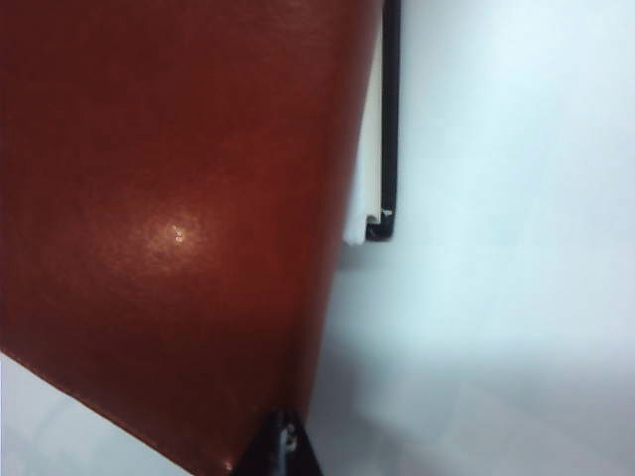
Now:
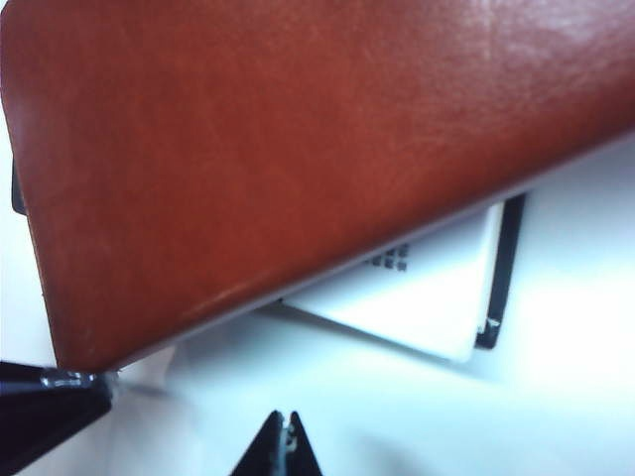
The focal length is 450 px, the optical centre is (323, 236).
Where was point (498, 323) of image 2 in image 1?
[393, 213]
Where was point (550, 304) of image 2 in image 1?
[435, 187]
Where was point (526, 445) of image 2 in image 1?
[434, 321]
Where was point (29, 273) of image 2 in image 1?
out of view
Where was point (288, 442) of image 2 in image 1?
on the gripper
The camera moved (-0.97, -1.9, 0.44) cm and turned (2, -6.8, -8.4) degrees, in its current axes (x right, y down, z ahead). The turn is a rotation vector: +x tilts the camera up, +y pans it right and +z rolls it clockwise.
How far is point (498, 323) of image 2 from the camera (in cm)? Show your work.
Same point in image 1: (393, 213)
Lens distortion: small
Without the rotation = (393, 213) rotated by (-2, 6.8, 8.4) degrees = (450, 243)
Shift in y = 243 − 323 = -80 px
Pixels from centre = 243 − 236 = 7 px
Depth = (focal length × move down − pixels from centre × move ahead) ÷ shift = (450 × (-1.9) − 7 × 0.44) ÷ (-80) = (-855 − 3.08) ÷ (-80) = -858.08 ÷ (-80) = 10.7 cm
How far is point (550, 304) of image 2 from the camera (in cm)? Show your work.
Same point in image 1: (435, 187)
Lens distortion: small
Without the rotation = (435, 187) rotated by (-2, 6.8, 8.4) degrees = (498, 223)
Shift in y = 223 − 304 = -81 px
Pixels from centre = 223 − 236 = -13 px
Depth = (focal length × move down − pixels from centre × move ahead) ÷ shift = (450 × (-1.9) − (-13) × 0.44) ÷ (-81) = (-855 − (-5.72)) ÷ (-81) = -849.28 ÷ (-81) = 10.5 cm
